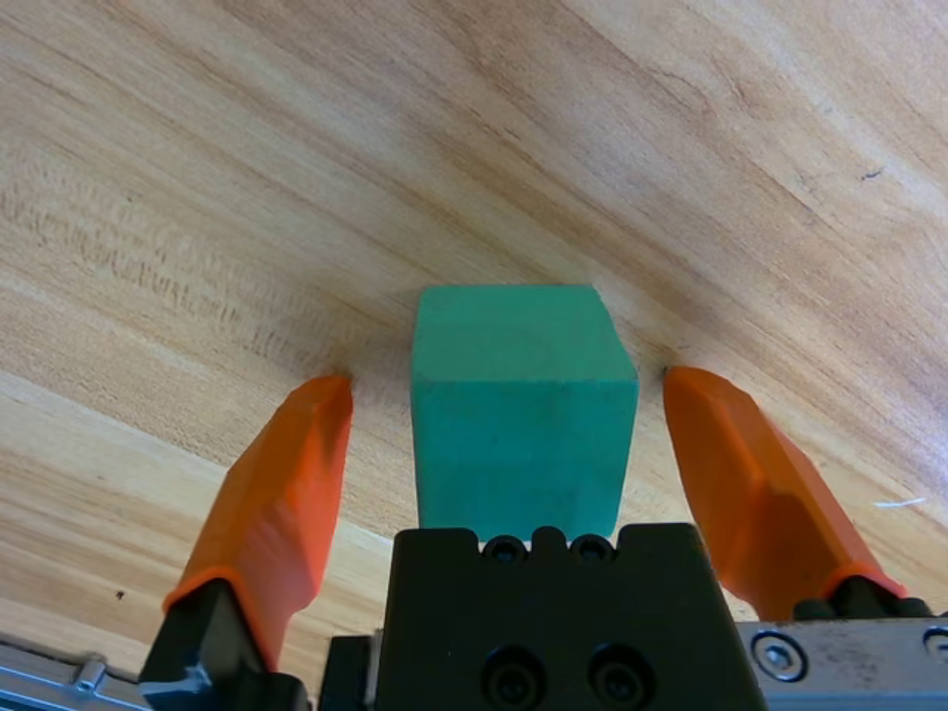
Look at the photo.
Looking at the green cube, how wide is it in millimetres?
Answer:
38
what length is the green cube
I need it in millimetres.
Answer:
55
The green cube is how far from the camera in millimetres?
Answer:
99
